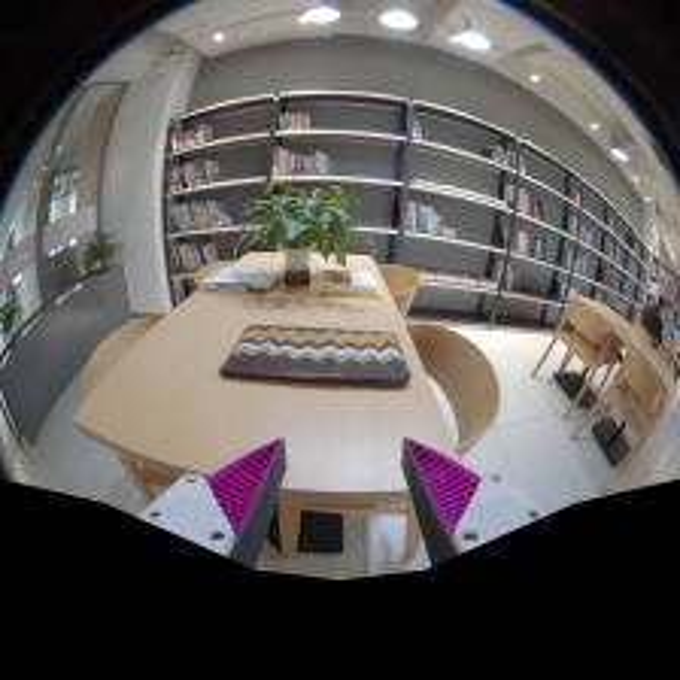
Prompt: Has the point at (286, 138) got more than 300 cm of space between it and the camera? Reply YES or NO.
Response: NO

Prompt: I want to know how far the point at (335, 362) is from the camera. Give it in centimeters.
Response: 49.0 cm

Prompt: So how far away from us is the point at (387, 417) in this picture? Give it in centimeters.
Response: 39.8 cm

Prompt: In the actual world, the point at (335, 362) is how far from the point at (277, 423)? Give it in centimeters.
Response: 16.6 cm

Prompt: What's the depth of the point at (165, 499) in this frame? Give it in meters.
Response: 0.073 m

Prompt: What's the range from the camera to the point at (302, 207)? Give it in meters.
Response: 0.743 m

